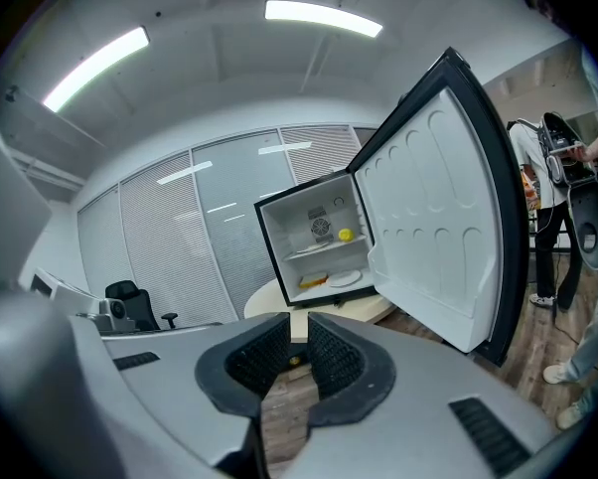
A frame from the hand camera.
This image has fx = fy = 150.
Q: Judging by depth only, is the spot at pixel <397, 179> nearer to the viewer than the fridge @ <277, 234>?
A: Yes.
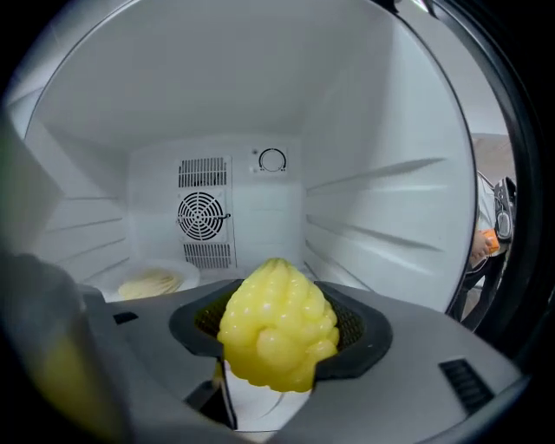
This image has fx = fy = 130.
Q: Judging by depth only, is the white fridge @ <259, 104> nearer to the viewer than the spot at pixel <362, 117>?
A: No.
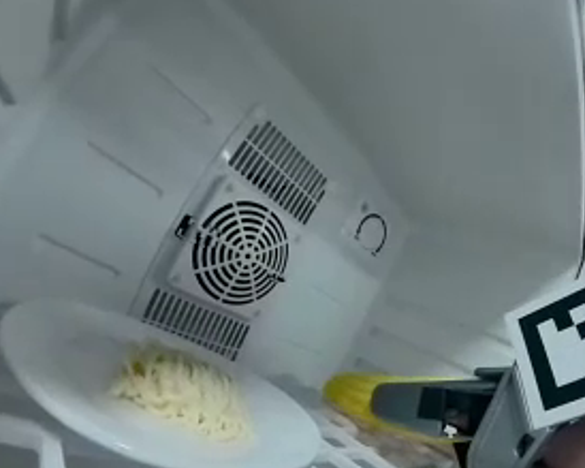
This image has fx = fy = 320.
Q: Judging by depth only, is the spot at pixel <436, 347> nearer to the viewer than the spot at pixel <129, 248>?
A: No.
